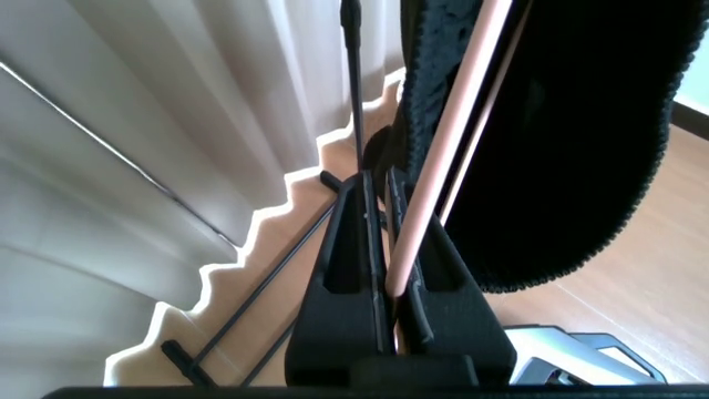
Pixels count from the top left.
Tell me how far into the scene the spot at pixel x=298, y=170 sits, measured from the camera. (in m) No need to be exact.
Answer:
1.32 m.
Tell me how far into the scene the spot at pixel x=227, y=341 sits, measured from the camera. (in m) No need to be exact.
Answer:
1.22 m.
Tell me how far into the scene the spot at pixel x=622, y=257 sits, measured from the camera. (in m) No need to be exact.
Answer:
1.16 m.
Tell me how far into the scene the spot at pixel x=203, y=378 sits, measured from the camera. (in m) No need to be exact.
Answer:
1.14 m.
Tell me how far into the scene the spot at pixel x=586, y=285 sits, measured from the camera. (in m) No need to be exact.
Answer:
1.14 m.
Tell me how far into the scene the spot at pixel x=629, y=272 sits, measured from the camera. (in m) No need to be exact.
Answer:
1.14 m.
